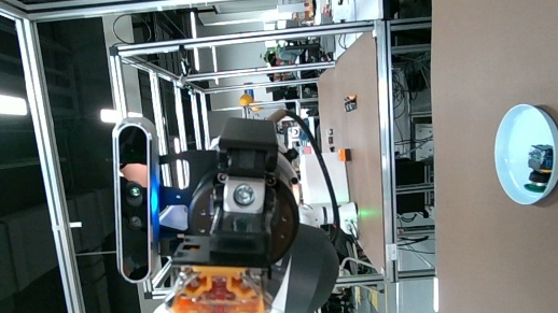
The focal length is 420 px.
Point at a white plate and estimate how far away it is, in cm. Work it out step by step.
Position in the image: (527, 126)
Endpoints: (528, 104), (528, 203)
Size in pixels = 203 − 104 = 99 px
Actual size ≈ 17.9 cm
Depth = focal length × actual size / size in pixels = 420 × 17.9 / 99 = 75.9 cm
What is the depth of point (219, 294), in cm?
18.1
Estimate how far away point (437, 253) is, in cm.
127.0
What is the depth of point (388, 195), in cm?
188.8
